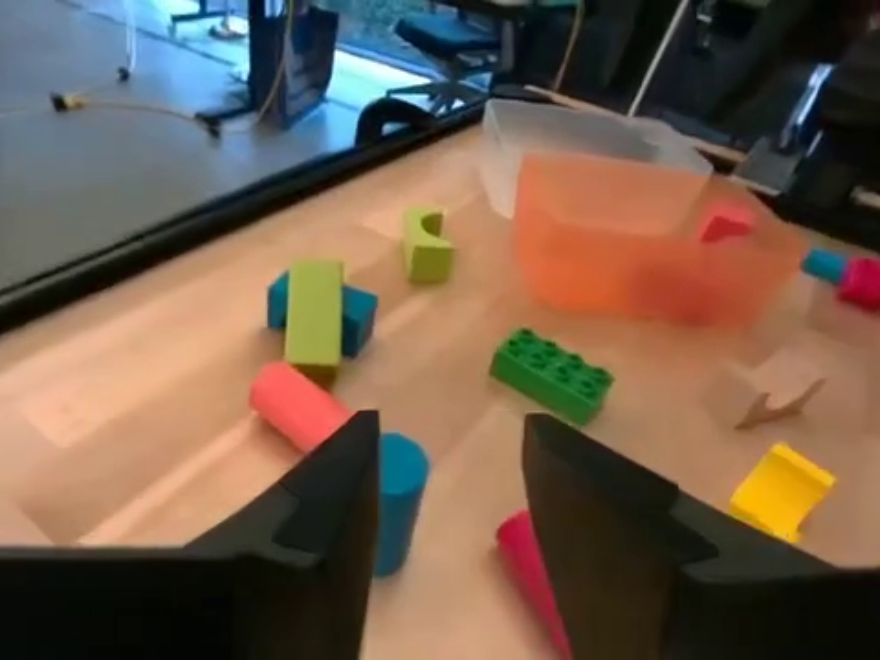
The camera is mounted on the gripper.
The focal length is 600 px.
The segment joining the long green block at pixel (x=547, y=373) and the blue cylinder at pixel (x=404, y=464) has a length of 15 cm.
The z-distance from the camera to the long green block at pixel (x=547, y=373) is 34 cm.
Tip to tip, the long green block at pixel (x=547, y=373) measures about 6 cm.
